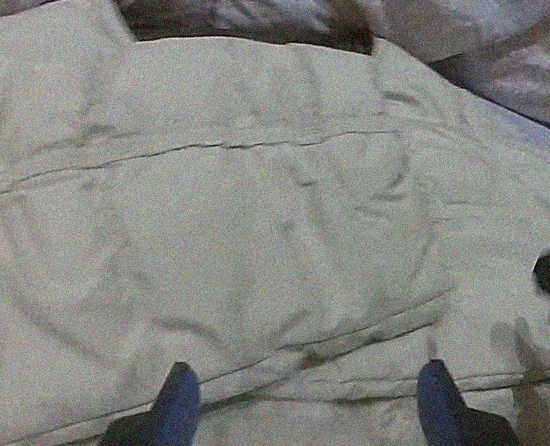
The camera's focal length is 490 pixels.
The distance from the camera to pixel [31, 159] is 0.21 m.
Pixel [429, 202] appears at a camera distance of 0.27 m.
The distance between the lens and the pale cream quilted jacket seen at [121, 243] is 0.20 m.
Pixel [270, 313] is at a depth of 0.20 m.
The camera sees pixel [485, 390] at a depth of 0.21 m.
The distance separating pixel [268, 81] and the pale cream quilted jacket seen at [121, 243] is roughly 0.15 m.
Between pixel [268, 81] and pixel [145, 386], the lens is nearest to pixel [145, 386].
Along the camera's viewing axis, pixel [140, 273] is 0.20 m out.
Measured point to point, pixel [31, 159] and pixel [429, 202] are 0.21 m apart.
